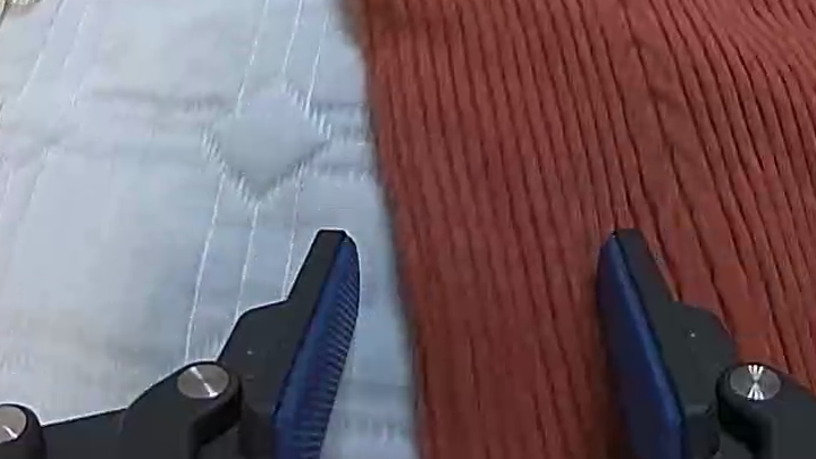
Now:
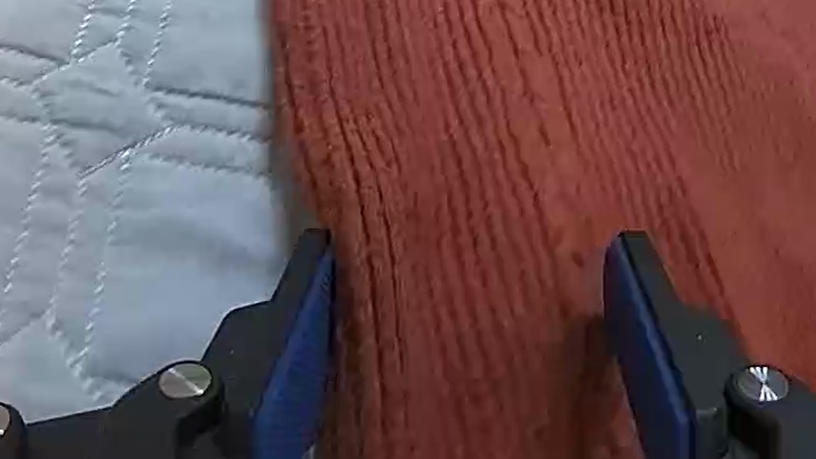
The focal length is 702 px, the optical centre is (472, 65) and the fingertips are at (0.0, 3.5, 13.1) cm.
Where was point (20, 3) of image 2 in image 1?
[118, 291]
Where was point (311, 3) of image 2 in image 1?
[451, 254]
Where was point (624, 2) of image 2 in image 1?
out of view
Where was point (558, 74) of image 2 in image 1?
[767, 289]
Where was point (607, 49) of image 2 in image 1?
out of view
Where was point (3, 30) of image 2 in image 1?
[104, 329]
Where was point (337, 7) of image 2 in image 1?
[483, 255]
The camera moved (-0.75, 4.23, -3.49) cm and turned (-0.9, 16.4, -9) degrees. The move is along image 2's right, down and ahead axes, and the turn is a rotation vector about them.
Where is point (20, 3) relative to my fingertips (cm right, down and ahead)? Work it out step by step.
Same point in image 1: (118, 291)
Lens distortion: noticeable, but triangulation still works here
With the camera's turn undone = (118, 291) rotated by (0.9, -16.4, 9) degrees = (-224, 240)
Disparity in x = -224 − 20 = -244 px
Pixels from centre = -224 − 472 = -696 px
Depth = (focal length × move right − pixels from centre × move ahead) / disparity = (702 × (-0.75) − (-696) × (-3.49)) / (-244) = (-526.5 − 2429.04) / (-244) = -2955.54 / (-244) = 12.1 cm
Right of the camera ≈ -9.2 cm
Down from the camera ≈ -1.3 cm
From the fingertips = (right, down, depth) − fingertips = (-9.2, -1.3, 12.1) − (0.0, 3.5, 13.1) = (-9.2, -4.8, -1.0) cm
Between the fingers? no
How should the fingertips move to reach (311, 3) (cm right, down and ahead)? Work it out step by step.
Same point in image 1: (451, 254)
Lens distortion: small
With the camera's turn undone = (451, 254) rotated by (0.9, -16.4, 9) degrees = (213, 230)
Disparity in y = 230 − 3 = 227 px
Pixels from centre = 230 − 65 = 165 px
Depth = (focal length × move down − pixels from centre × move ahead) / disparity = (702 × 4.23 − 165 × (-3.49)) / 227 = (2969.46 − (-575.85)) / 227 = 3545.31 / 227 = 15.6 cm
Right of the camera = (x − centre x) × depth / focal length = (311 − 472) × 15.6 / 702 = -3.6 cm
Down from the camera = (y − centre y) × depth / focal length = (3 − 65) × 15.6 / 702 = -1.4 cm
From the fingertips = (right, down, depth) − fingertips = (-3.6, -1.4, 15.6) − (0.0, 3.5, 13.1) = (-3.6, -4.9, 2.5) cm
Between the fingers? no
